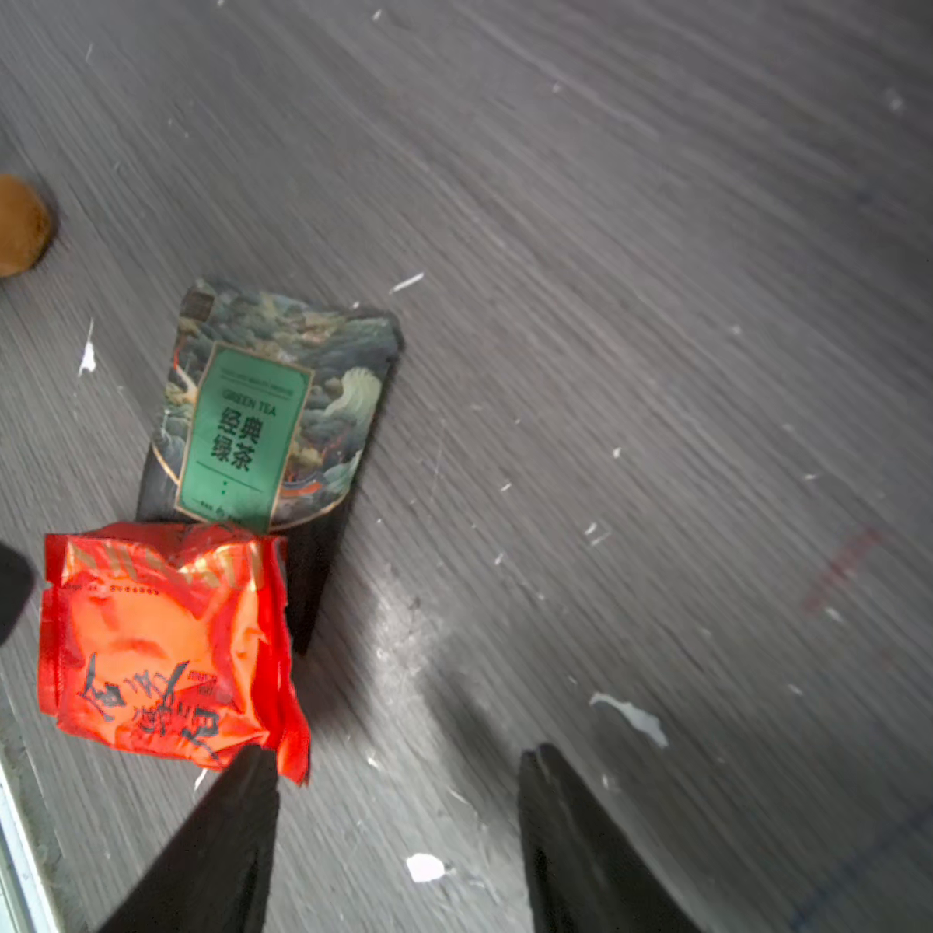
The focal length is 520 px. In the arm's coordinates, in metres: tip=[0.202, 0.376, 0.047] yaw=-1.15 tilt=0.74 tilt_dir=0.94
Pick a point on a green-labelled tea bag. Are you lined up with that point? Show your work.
Green-labelled tea bag: pixel (253, 421)
Spot straight below the gripper: (468, 722)
Offset right in the picture ≈ -0.055 m
Offset up in the picture ≈ 0.070 m
Picture right, in the arm's axes = (cos(yaw), sin(yaw)) = (cos(-1.15), sin(-1.15)) = (0.408, -0.913)
Picture up, in the arm's axes = (-sin(yaw), cos(yaw)) = (0.913, 0.408)
Move = offset right * picture right + offset up * picture up = -0.055 * (0.408, -0.913) + 0.070 * (0.913, 0.408) = (0.041, 0.079) m
Target = tip + move = (0.202, 0.376) + (0.041, 0.079) = (0.243, 0.455) m
Length of the move = sqrt(0.041^2 + 0.079^2) = 0.089 m
Lined up (within 0.02 m)? 0.089 >= 0.02, so no
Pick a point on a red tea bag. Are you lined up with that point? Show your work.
Red tea bag: pixel (165, 648)
Spot straight below the gripper: (468, 722)
Offset right in the picture ≈ -0.071 m
Offset up in the picture ≈ 0.014 m
Picture right, in the arm's axes = (cos(yaw), sin(yaw)) = (cos(-1.15), sin(-1.15)) = (0.408, -0.913)
Picture up, in the arm's axes = (-sin(yaw), cos(yaw)) = (0.913, 0.408)
Move = offset right * picture right + offset up * picture up = -0.071 * (0.408, -0.913) + 0.014 * (0.913, 0.408) = (-0.016, 0.071) m
Target = tip + move = (0.202, 0.376) + (-0.016, 0.071) = (0.186, 0.447) m
Length of the move = sqrt((-0.016)^2 + 0.071^2) = 0.073 m
Lined up (within 0.02 m)? 0.073 >= 0.02, so no
